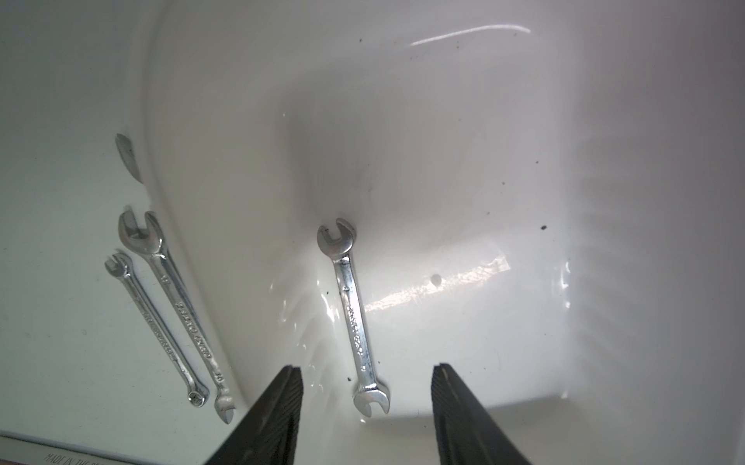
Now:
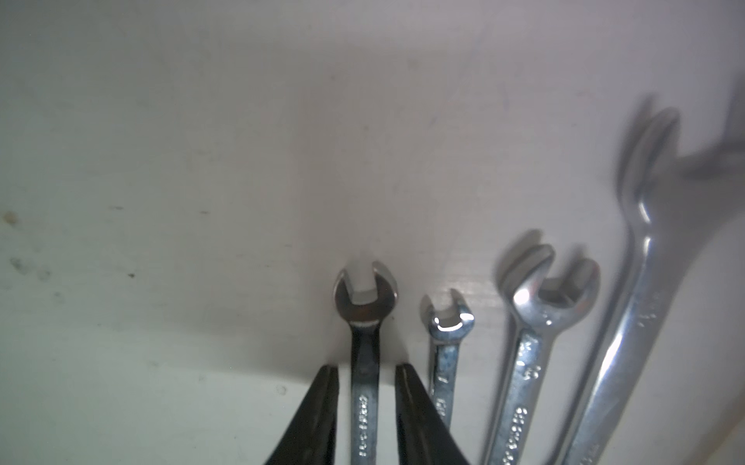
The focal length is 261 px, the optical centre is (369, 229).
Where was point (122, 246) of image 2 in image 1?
out of view
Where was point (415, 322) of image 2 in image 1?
[113, 274]
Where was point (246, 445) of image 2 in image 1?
[90, 373]
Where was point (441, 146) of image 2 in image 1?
[63, 187]
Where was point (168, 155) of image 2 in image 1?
out of view
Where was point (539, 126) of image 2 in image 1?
[88, 164]
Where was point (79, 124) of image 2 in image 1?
out of view
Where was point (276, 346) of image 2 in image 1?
[68, 307]
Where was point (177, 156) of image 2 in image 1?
out of view
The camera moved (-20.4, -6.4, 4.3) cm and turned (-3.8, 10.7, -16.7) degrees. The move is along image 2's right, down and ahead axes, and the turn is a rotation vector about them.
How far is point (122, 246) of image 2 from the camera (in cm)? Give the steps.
Match in image 1: out of view, so can't triangulate
Depth by eye ≈ 8.0 cm
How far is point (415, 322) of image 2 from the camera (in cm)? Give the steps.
Match in image 1: (113, 274)
Lens distortion: small
Corrected for the turn = (113, 274) rotated by (3.8, -10.7, 16.7) degrees = (-6, 163)
Shift in x = -6 - 415 = -421 px
Pixels from centre = -6 - 369 = -375 px
Depth = (focal length * move right - pixels from centre * move ahead) / shift = (261 * (-20.4) - (-375) * 4.3) / (-421) = (-5324.4 - (-1612.5)) / (-421) = -3711.9 / (-421) = 8.8 cm
